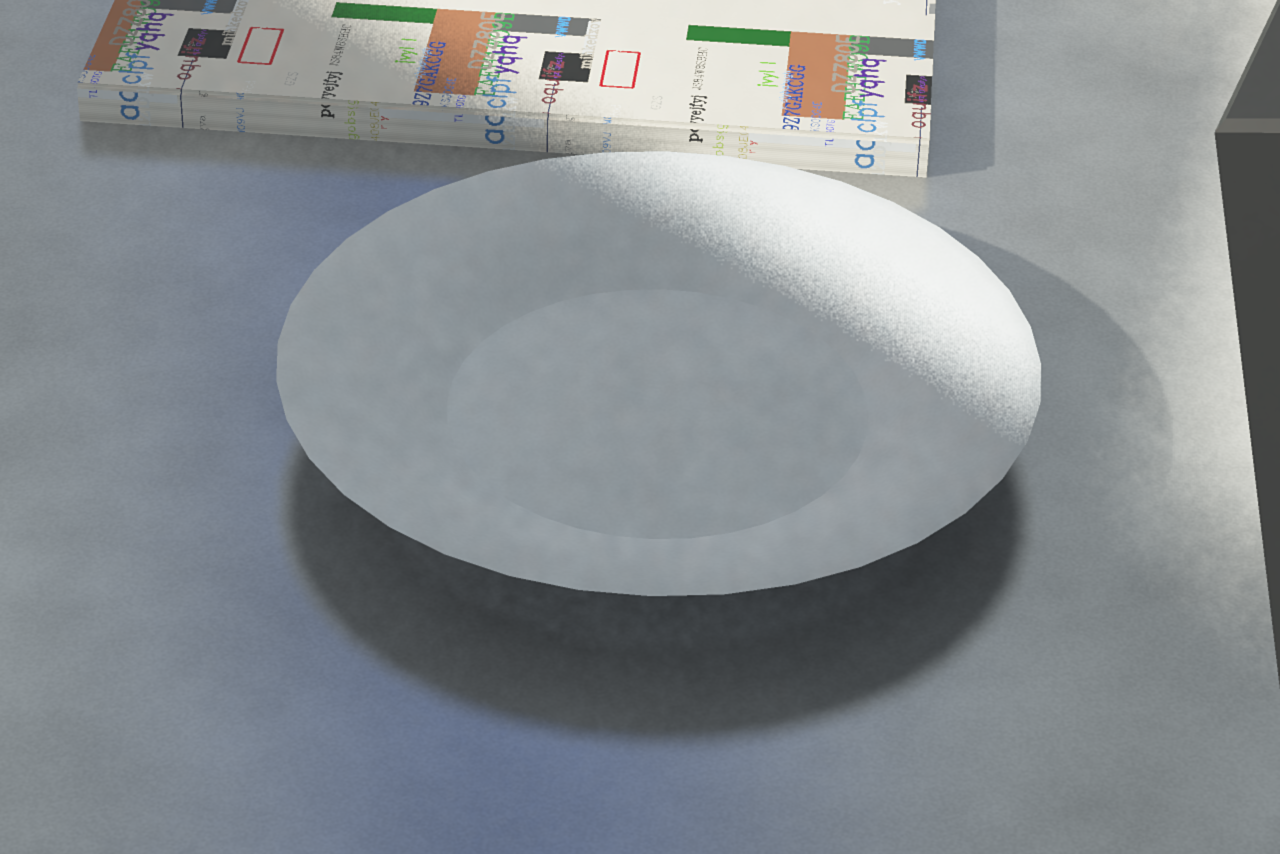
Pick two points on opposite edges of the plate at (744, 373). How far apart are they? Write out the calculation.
True size ≈ 14.6 cm
Edges: (277, 373), (1040, 373)
Apparent size = 1040 − 277 = 763 px
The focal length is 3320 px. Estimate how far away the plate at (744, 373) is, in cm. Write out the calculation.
Distance from the camera = focal length × true size / apparent size = 3320 × 14.6 / 763 = 63.5 cm
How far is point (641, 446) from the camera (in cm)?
63.8
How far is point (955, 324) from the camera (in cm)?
65.6
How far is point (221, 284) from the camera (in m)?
0.69
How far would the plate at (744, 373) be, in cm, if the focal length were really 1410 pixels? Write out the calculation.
Distance from the camera = focal length × true size / apparent size = 1410 × 14.6 / 763 = 27.0 cm
